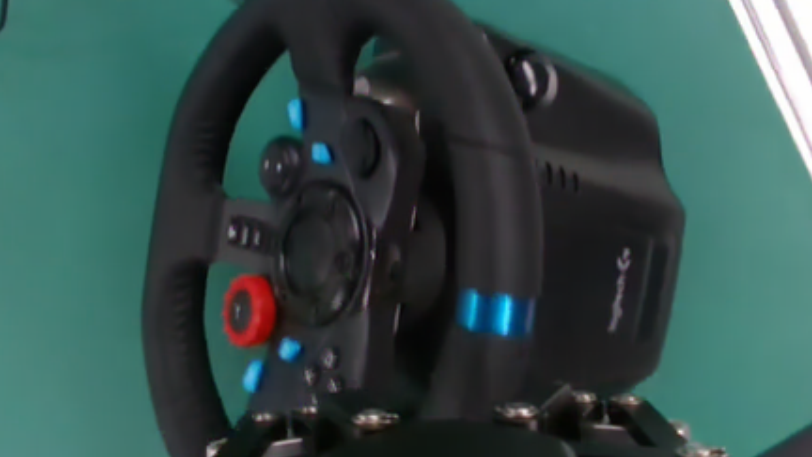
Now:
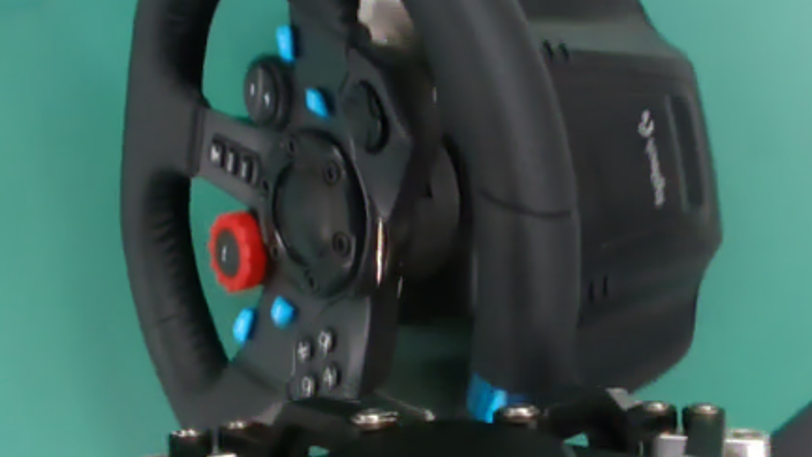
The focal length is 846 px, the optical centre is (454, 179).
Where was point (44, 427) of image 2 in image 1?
[44, 436]
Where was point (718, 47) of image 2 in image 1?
[679, 160]
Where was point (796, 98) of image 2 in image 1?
[742, 212]
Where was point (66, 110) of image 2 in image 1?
[86, 156]
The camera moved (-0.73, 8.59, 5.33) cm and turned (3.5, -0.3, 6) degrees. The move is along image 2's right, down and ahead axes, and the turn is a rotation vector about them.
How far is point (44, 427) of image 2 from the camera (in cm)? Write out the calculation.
Match in image 1: (44, 436)
Lens distortion: small
With the camera's turn undone = (44, 436) rotated by (-3.5, 0.3, -6) degrees = (73, 535)
Shift in y = 535 - 427 = 108 px
Pixels from centre = 535 - 179 = 356 px
Depth = (focal length · move down - pixels from centre · move ahead) / shift = (846 · 8.59 - 356 · 5.33) / 108 = (7267.14 - 1897.48) / 108 = 5369.66 / 108 = 49.7 cm
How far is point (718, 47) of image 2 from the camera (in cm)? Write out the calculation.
Match in image 1: (679, 160)
Lens distortion: small
With the camera's turn undone = (679, 160) rotated by (-3.5, 0.3, -6) degrees = (683, 188)
Shift in y = 188 - 47 = 141 px
Pixels from centre = 188 - 179 = 9 px
Depth = (focal length · move down - pixels from centre · move ahead) / shift = (846 · 8.59 - 9 · 5.33) / 141 = (7267.14 - 47.97) / 141 = 7219.17 / 141 = 51.2 cm
